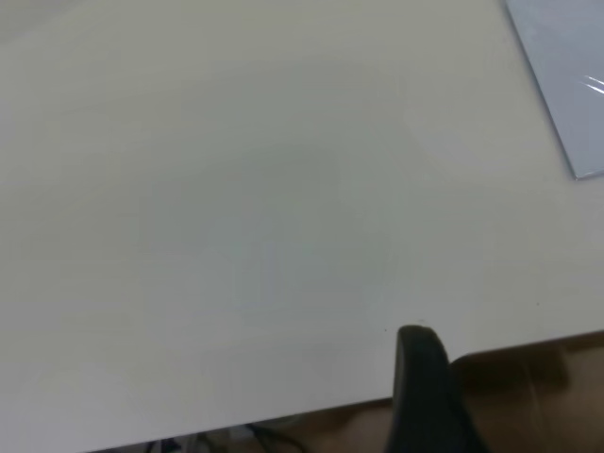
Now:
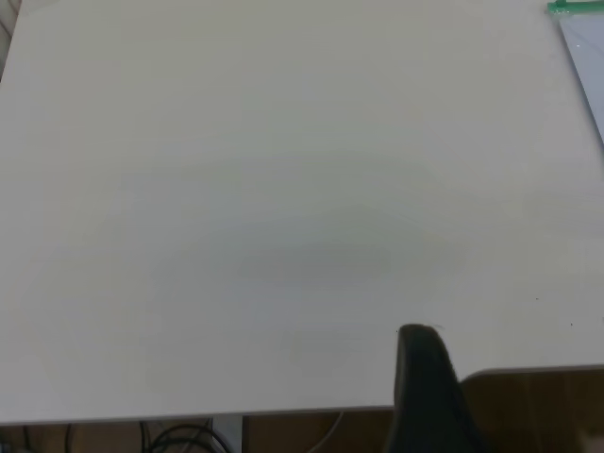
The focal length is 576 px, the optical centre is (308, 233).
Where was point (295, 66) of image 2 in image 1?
[260, 79]
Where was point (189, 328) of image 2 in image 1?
[201, 351]
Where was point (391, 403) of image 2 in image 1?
[390, 396]
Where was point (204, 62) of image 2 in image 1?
[171, 86]
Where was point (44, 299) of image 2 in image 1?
[64, 341]
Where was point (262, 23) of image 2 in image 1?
[222, 36]
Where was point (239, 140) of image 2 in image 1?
[218, 162]
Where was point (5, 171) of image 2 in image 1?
[1, 221]
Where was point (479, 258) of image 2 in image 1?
[452, 251]
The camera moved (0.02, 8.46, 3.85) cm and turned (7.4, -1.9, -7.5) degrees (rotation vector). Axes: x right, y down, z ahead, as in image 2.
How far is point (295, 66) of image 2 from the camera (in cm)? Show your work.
In image 1: (260, 79)
Lens distortion: small
Corrected for the turn = (260, 79) rotated by (-7.4, 1.9, 7.5) degrees = (295, 153)
Shift in y = 153 − 66 = 87 px
Pixels from centre = 153 − 233 = -80 px
Depth = (focal length × move down − pixels from centre × move ahead) ÷ shift = (576 × 8.46 − (-80) × 3.85) ÷ 87 = (4872.96 − (-308)) ÷ 87 = 5180.96 ÷ 87 = 59.6 cm
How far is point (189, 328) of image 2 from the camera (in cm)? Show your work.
In image 1: (201, 351)
Lens distortion: small
Corrected for the turn = (201, 351) rotated by (-7.4, 1.9, 7.5) degrees = (198, 415)
Shift in y = 415 − 328 = 87 px
Pixels from centre = 415 − 233 = 182 px
Depth = (focal length × move down − pixels from centre × move ahead) ÷ shift = (576 × 8.46 − 182 × 3.85) ÷ 87 = (4872.96 − 700.7) ÷ 87 = 4172.26 ÷ 87 = 48.0 cm
